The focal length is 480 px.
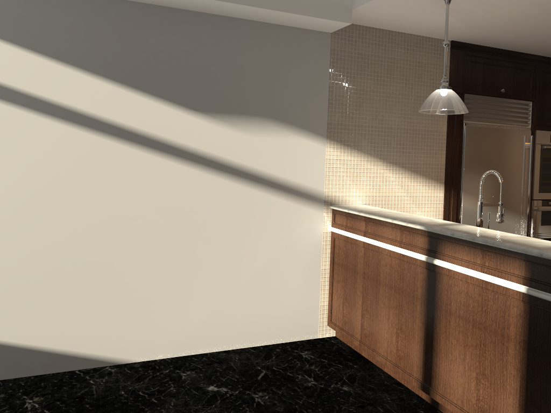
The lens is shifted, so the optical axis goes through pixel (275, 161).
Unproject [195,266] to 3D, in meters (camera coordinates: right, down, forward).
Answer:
(-0.58, 0.77, 3.46)

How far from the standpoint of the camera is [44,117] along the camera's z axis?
3.04m

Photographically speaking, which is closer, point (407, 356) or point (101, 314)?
point (407, 356)

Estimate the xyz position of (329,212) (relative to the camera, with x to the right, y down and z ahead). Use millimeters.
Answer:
(438, 418, 3885)

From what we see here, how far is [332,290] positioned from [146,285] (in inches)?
58.3

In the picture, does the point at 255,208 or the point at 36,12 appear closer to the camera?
the point at 36,12

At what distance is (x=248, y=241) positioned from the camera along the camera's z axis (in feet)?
11.9

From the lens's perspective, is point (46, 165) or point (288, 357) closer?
point (46, 165)

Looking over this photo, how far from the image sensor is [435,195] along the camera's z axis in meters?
4.32

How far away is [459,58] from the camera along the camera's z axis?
4378mm

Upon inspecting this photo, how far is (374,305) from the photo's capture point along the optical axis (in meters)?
3.33

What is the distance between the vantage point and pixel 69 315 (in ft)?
10.3

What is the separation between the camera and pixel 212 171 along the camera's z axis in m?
3.49

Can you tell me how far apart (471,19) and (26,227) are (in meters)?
3.51

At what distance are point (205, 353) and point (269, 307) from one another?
23.0 inches

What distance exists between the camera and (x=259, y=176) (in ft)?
11.9

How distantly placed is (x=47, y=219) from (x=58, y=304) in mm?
563

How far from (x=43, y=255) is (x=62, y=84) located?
3.65 ft

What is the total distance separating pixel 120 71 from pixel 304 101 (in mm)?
1406

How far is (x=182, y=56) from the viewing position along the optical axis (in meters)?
3.38

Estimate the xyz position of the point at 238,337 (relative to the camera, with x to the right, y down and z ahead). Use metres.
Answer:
(-0.28, 1.34, 3.60)

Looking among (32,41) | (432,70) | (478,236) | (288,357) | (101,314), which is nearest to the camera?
(478,236)

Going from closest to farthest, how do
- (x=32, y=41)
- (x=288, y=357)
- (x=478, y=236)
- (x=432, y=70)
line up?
(x=478, y=236), (x=32, y=41), (x=288, y=357), (x=432, y=70)
